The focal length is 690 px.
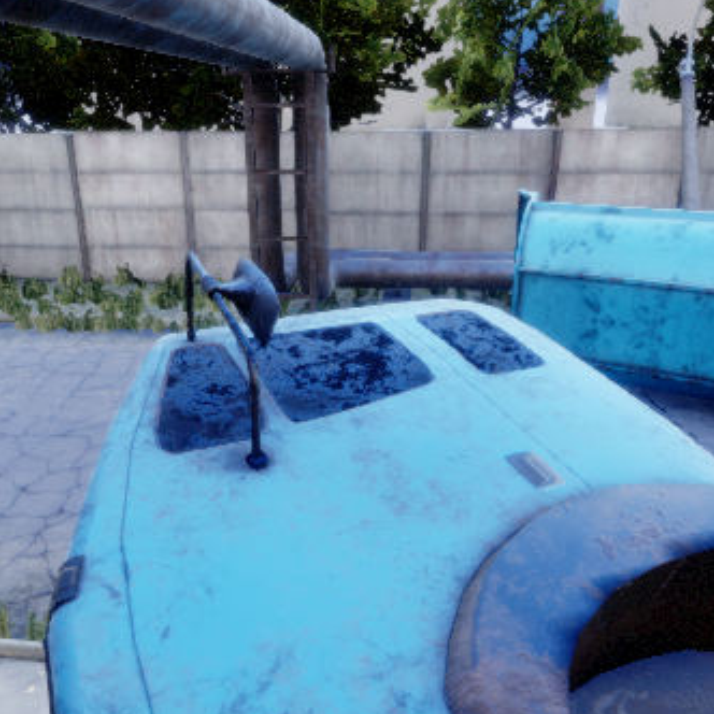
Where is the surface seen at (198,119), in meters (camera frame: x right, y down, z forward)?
(-4.40, -6.53, 18.81)

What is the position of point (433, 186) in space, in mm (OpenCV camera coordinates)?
(1747, -4006, 16303)

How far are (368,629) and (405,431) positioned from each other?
893 mm

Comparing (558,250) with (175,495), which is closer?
(175,495)

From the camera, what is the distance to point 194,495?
211cm

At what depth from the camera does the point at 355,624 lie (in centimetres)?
174

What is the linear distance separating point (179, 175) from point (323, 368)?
47.2ft

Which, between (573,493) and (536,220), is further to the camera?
(536,220)

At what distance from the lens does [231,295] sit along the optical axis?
8.33ft

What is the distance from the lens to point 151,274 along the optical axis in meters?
17.7

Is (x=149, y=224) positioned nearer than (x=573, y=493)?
No

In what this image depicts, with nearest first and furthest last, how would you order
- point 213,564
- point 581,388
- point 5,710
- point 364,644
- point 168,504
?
point 364,644 → point 213,564 → point 168,504 → point 581,388 → point 5,710

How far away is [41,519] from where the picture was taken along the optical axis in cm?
748

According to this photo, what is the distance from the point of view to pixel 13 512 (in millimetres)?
7592

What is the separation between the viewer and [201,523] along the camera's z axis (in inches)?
78.9

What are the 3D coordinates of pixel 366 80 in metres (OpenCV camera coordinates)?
(0.22, -7.83, 19.64)

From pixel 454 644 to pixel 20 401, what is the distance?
10.4m

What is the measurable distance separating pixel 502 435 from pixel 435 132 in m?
14.4

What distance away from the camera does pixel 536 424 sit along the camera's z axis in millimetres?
2620

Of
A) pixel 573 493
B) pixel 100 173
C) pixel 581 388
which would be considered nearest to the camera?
pixel 573 493

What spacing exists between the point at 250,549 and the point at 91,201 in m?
17.1

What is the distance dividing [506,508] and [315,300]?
9.92 m

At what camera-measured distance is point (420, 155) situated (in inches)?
633
